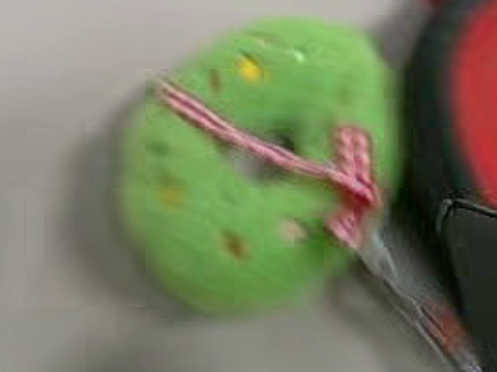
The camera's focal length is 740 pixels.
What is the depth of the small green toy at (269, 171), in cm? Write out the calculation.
True span ≈ 5.7 cm
Endpoints: (195, 58), (336, 271)
Apparent span = √((336 − 195)² + (271 − 58)²) = 255 px
Depth = focal length × true span / apparent span = 740 × 5.7 / 255 = 16.5 cm
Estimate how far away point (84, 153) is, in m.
0.172
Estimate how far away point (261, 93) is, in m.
0.160
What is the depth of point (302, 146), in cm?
15.4
